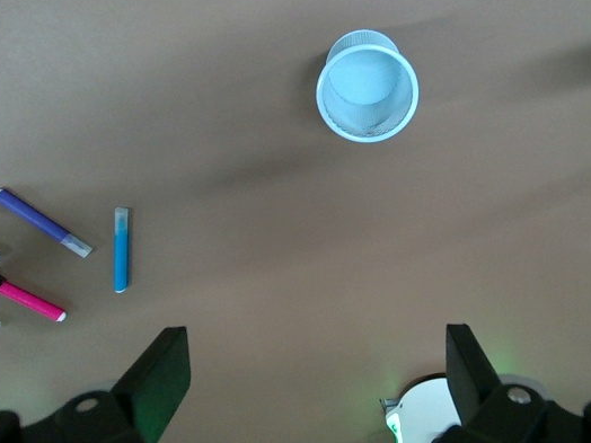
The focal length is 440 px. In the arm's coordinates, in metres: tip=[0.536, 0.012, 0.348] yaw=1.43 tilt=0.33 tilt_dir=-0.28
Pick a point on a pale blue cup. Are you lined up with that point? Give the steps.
Pale blue cup: pixel (368, 88)
Spot straight below the gripper: (346, 94)
Error right in the picture ≈ 0.023 m
Error up in the picture ≈ 0.006 m
Picture right, in the arm's axes = (cos(yaw), sin(yaw)) = (cos(1.43), sin(1.43)) = (0.140, 0.990)
Picture up, in the arm's axes = (-sin(yaw), cos(yaw)) = (-0.990, 0.140)
Move = error right * picture right + error up * picture up = 0.023 * (0.140, 0.990) + 0.006 * (-0.990, 0.140) = (-0.003, 0.024) m
New position = tip + move = (0.536, 0.012) + (-0.003, 0.024) = (0.533, 0.036) m
Length of the move = sqrt((-0.003)^2 + 0.024^2) = 0.024 m
Lined up (within 0.02 m)? 0.024 >= 0.02, so no
